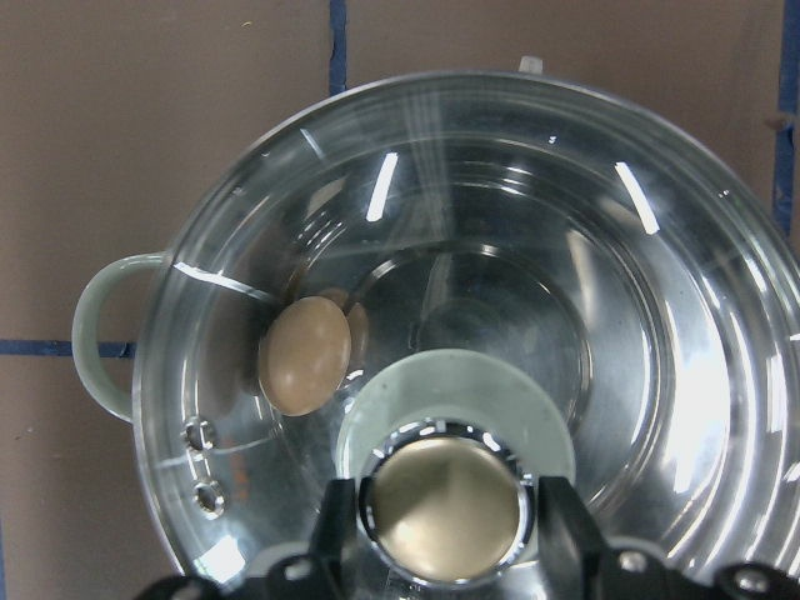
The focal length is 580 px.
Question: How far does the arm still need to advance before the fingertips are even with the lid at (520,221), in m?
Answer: ~0.114 m

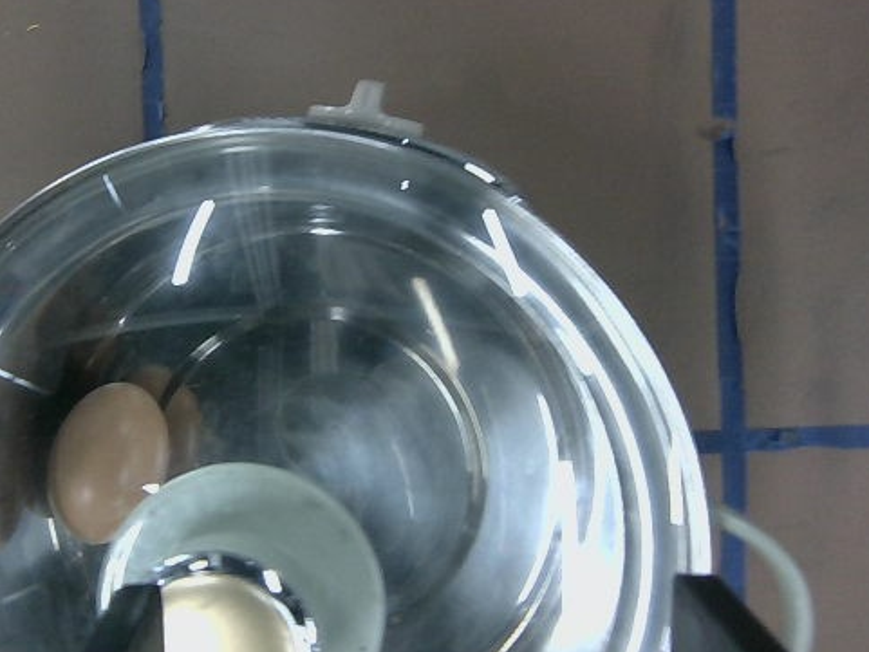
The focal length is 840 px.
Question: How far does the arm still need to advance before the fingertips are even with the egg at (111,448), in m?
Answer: ~0.138 m

